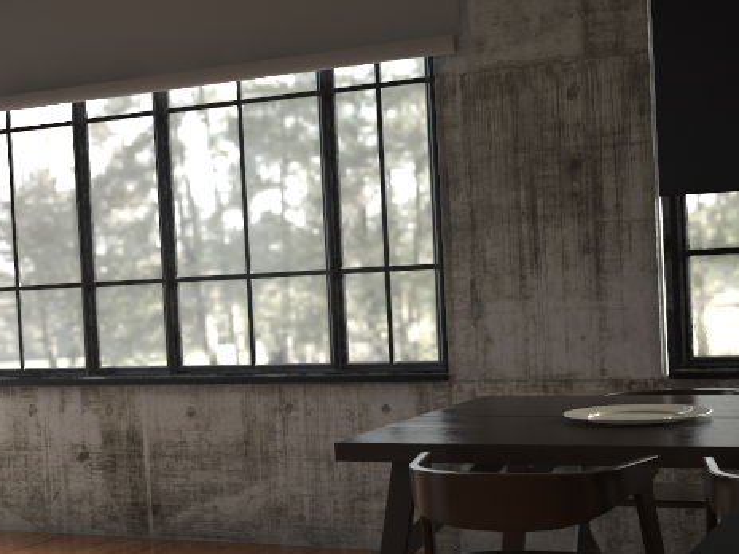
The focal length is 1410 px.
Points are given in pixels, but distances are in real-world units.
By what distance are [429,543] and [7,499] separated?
201 inches

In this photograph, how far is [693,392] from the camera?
651 cm

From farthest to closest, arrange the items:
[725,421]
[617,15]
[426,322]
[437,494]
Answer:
[426,322]
[617,15]
[725,421]
[437,494]

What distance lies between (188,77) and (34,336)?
82.1 inches

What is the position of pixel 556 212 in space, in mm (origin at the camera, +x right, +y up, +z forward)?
(970, 335, 7587)

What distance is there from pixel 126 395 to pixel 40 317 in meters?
0.87

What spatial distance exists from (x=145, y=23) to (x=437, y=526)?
15.0 ft

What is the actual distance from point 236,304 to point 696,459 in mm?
4357

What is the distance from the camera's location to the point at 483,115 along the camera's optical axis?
7.73 m

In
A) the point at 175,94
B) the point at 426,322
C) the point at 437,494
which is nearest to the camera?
the point at 437,494

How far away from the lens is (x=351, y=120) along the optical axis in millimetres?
8145

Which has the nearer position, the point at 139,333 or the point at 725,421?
the point at 725,421

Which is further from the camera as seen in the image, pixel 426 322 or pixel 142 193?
pixel 142 193

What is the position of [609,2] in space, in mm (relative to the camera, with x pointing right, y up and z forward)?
(1210, 1400, 7458)

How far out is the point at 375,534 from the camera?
8.04m

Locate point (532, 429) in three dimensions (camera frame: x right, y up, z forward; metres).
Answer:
(0.58, -0.55, 5.16)

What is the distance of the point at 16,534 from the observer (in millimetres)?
8922

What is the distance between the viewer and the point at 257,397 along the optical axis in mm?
8310

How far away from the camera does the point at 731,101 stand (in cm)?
725

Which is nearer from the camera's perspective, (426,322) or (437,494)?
(437,494)

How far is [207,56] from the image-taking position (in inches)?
328

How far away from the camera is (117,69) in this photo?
8574 millimetres

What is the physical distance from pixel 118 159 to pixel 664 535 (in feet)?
12.9
